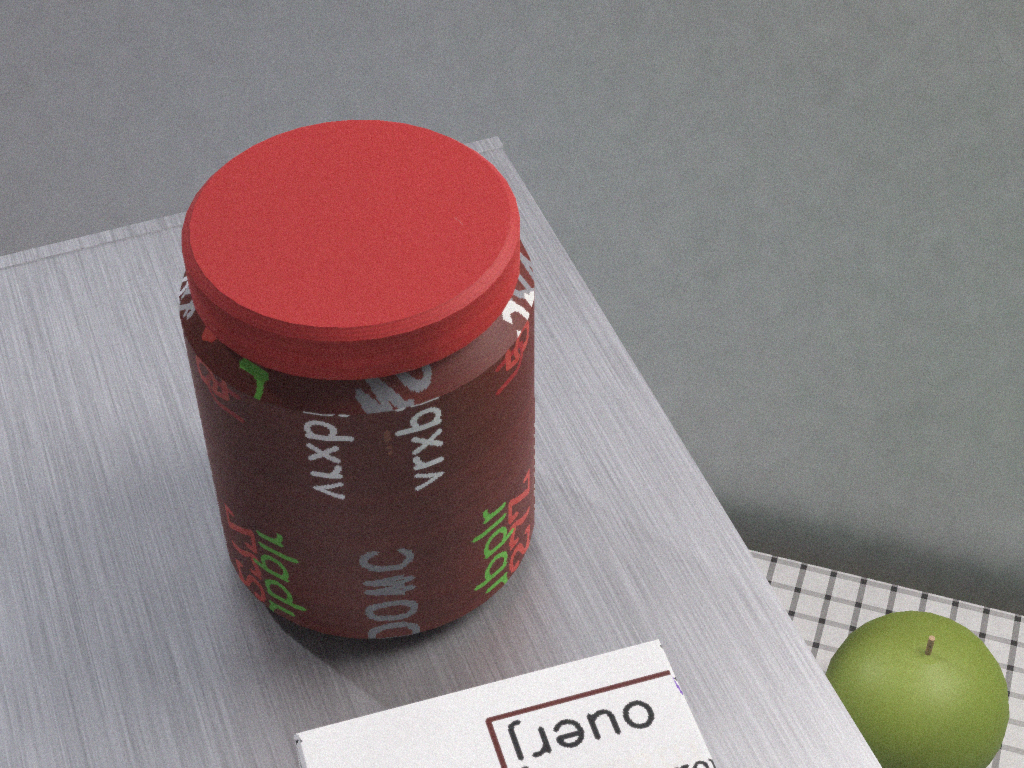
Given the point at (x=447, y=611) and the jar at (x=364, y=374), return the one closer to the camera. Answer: the jar at (x=364, y=374)
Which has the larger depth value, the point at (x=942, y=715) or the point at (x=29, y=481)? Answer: the point at (x=942, y=715)
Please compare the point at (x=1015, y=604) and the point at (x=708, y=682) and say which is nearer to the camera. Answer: the point at (x=708, y=682)
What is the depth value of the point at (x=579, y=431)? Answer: approximately 46.7 cm
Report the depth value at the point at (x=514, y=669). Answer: approximately 41.3 cm
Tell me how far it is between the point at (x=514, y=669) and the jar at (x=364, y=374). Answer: approximately 9.7 cm
